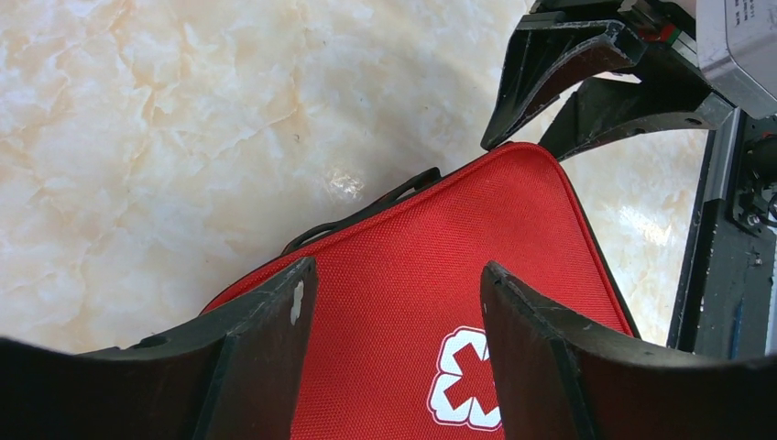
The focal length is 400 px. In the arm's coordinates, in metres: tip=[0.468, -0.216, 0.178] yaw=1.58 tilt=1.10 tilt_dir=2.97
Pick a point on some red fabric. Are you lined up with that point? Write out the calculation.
Red fabric: pixel (400, 263)
Spot straight below the gripper: (356, 279)
Gap right in the picture ≈ 0.024 m
Gap up in the picture ≈ 0.009 m
Picture right, in the arm's axes = (cos(yaw), sin(yaw)) = (cos(1.58), sin(1.58)) = (-0.009, 1.000)
Picture up, in the arm's axes = (-sin(yaw), cos(yaw)) = (-1.000, -0.009)
Move = gap right × picture right + gap up × picture up = 0.024 × (-0.009, 1.000) + 0.009 × (-1.000, -0.009) = (-0.009, 0.024) m
Goal = tip + move = (0.468, -0.216) + (-0.009, 0.024) = (0.459, -0.192) m
Distance to move = √((-0.009)² + 0.024²) = 0.026 m
Lined up (within 0.02 m)? 0.026 ≥ 0.02, so no
